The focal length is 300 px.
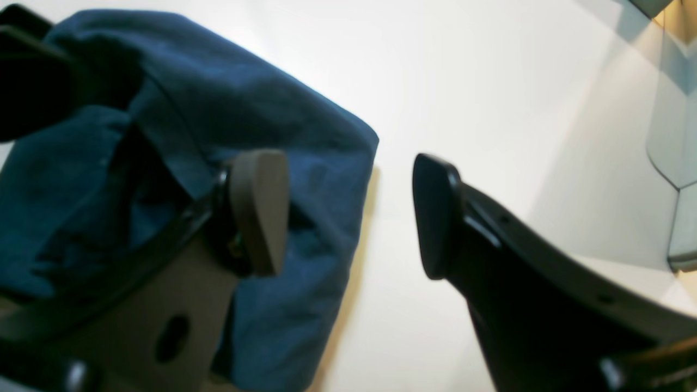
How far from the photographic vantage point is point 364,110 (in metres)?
0.289
